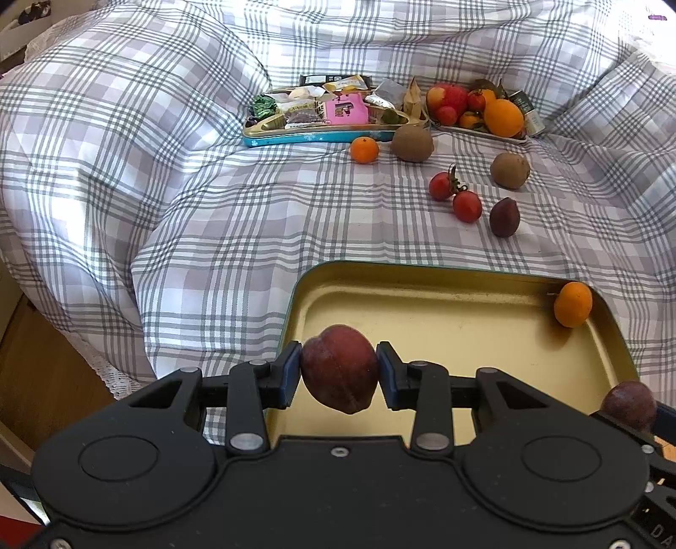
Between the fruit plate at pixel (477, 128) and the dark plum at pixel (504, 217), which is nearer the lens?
The dark plum.
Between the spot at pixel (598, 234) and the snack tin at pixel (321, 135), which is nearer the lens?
The spot at pixel (598, 234).
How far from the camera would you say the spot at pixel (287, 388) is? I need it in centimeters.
~10.4 cm.
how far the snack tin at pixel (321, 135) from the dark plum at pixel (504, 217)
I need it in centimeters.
~28.2 cm.
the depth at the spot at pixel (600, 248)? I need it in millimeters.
~308 mm.
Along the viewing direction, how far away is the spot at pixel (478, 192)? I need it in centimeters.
~36.9 cm.
